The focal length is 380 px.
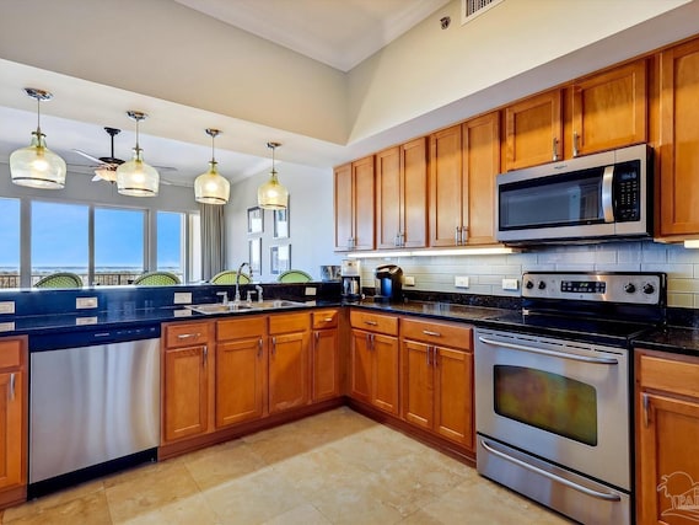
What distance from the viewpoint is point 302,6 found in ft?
8.67

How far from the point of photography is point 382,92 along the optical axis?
120 inches

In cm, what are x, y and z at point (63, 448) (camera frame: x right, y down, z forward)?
(-159, 103, 211)

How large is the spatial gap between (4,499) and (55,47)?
7.92 ft

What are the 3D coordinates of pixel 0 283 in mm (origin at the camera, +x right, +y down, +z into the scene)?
(-5412, 324, 5873)

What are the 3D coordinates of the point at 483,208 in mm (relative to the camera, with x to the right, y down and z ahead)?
(947, -382, 2653)

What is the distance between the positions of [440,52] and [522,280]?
1.69m

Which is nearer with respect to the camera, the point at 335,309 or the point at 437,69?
the point at 437,69

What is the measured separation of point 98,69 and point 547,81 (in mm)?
2604

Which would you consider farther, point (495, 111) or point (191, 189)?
point (191, 189)

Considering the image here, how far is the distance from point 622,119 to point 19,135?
21.4 ft

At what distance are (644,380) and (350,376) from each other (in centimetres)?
215

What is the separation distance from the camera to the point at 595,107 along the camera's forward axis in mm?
2104

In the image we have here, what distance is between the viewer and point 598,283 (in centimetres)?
226

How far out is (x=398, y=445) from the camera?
265cm

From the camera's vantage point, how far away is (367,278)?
4.05 m

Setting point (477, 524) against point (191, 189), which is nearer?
point (477, 524)

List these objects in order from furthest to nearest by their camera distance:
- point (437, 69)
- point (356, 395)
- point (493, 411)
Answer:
point (356, 395) → point (437, 69) → point (493, 411)

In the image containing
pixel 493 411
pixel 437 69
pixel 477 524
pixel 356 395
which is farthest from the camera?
pixel 356 395

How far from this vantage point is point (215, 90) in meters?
2.61

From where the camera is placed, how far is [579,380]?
184 cm

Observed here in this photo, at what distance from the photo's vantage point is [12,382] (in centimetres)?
195

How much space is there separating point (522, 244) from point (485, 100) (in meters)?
0.97
